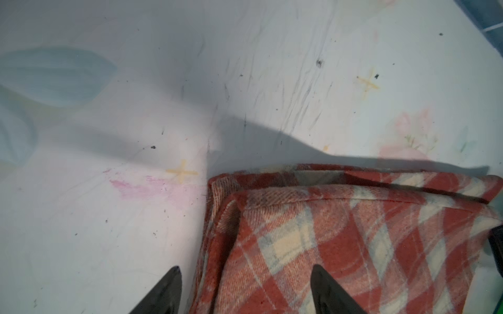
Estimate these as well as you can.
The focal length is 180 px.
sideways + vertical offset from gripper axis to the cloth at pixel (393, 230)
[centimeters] right by 16.5cm; down by 5.6cm
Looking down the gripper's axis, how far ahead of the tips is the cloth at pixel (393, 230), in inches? 3.2in
